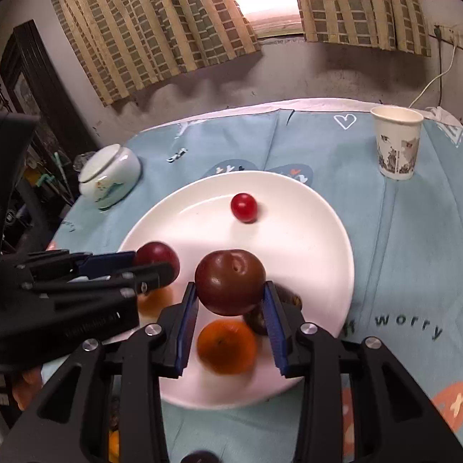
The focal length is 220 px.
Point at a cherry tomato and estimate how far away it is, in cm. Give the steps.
Location: (243, 204)
Endpoints: (244, 193), (244, 222)
Apparent size = 222 - 193 = 29 px
Physical size: about 3.2 cm
Distance from the camera = focal length * physical size / apparent size = 220 * 3.2 / 29 = 24.3 cm
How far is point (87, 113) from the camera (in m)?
1.09
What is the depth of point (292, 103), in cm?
38.9
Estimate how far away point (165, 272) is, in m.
0.15
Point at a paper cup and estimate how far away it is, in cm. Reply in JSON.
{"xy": [398, 126], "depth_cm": 16.6}
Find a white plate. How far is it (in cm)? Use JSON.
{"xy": [298, 238], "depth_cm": 21.1}
